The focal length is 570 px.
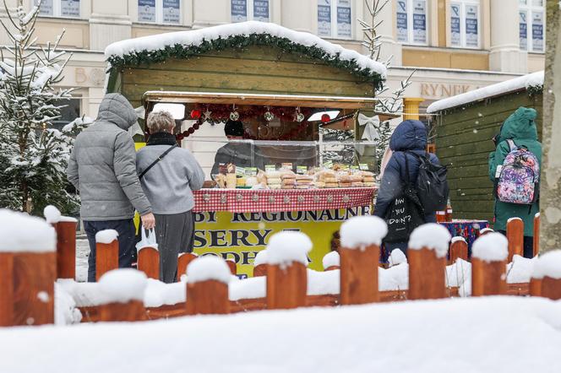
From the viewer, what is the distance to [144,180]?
4527 mm

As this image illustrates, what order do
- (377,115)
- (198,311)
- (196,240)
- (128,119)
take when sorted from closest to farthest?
(198,311) < (128,119) < (196,240) < (377,115)

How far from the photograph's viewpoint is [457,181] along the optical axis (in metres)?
11.1

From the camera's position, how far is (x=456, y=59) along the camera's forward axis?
19.4m

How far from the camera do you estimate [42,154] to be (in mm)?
7465

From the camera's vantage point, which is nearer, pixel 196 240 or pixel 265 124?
pixel 196 240

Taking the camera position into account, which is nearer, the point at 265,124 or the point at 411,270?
the point at 411,270

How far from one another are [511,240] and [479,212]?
721cm

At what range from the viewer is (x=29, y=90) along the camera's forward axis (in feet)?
24.9

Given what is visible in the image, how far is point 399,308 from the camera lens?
1384mm

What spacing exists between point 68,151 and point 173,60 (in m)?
1.91

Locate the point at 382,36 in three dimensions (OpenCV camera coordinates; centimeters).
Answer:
(324, -477, 1823)

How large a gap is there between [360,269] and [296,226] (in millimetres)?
5121

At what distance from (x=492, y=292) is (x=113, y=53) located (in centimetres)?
639

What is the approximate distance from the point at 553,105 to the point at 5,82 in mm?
7535

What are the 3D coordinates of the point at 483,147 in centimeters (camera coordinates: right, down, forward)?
(357, -69, 1008)

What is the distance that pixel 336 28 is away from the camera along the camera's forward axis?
18.2 m

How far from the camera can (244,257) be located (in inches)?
249

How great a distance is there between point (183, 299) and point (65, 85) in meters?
15.1

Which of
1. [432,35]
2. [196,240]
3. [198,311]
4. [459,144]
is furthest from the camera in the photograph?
[432,35]

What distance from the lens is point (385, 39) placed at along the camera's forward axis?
18266mm

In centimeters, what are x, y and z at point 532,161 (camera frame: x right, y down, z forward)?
(232, -23, 528)

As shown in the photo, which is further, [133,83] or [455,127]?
[455,127]
